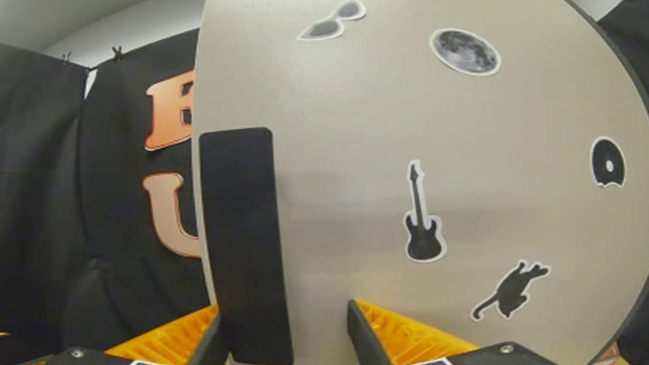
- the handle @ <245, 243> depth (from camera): 11.4 centimeters
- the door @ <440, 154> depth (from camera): 14.6 centimeters
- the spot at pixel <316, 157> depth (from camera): 14.6 centimeters
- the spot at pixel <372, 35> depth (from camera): 15.4 centimeters
